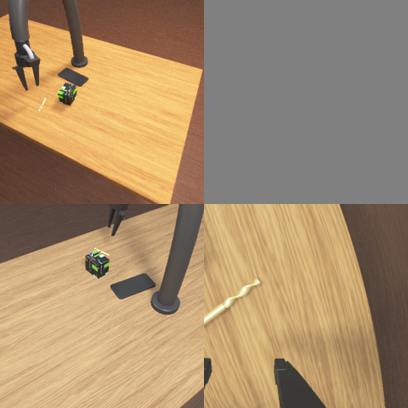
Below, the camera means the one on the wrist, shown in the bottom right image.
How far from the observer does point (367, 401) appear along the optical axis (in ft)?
0.928

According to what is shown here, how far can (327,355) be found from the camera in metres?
0.254

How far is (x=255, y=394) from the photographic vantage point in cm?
23.0

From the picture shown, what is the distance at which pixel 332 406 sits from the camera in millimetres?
265
